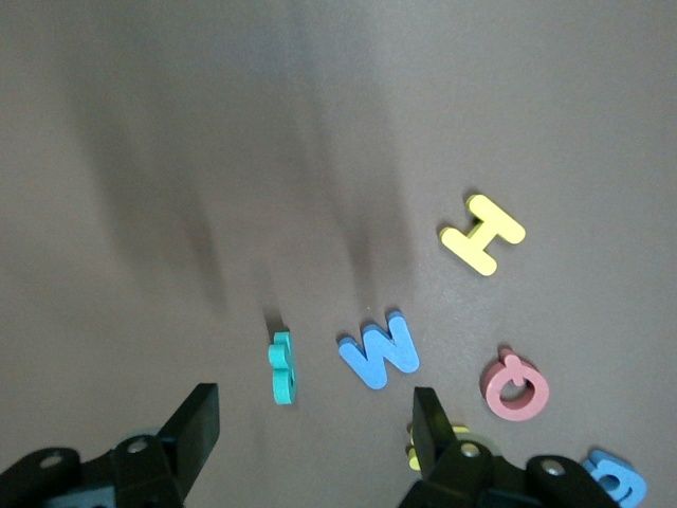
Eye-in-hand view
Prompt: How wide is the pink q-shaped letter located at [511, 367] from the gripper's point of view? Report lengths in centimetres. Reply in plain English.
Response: The width across the pink q-shaped letter located at [511, 367] works out to 4 centimetres.

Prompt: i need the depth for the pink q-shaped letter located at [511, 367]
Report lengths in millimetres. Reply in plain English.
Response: The camera sees the pink q-shaped letter located at [511, 367] at a depth of 212 millimetres.

